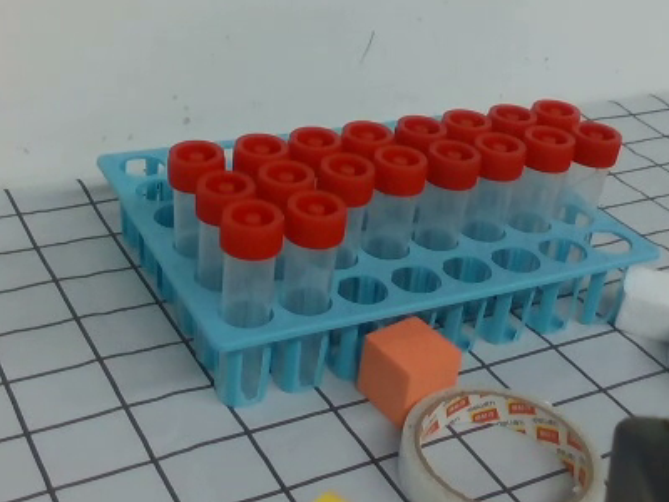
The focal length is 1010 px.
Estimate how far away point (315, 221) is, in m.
0.46
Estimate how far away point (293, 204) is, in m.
0.47
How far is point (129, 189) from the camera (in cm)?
58.5
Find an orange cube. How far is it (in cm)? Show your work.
Pixel: (407, 362)
Endpoints: (370, 400), (437, 333)
Apparent size = sqrt((437 - 370)^2 + (400 - 333)^2) = 95 px
Real size: about 4.8 cm
Distance from the camera = focal length * real size / apparent size = 1010 * 4.8 / 95 = 51.0 cm
